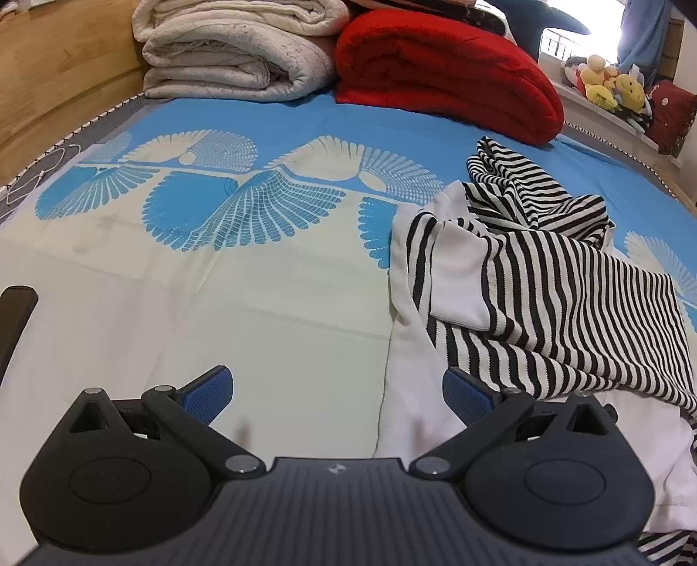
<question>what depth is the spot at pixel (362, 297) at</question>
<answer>The depth is 11.4 inches.</answer>
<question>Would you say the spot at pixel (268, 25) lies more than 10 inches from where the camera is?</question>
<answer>Yes.</answer>
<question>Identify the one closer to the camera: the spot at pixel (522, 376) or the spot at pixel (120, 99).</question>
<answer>The spot at pixel (522, 376) is closer.</answer>
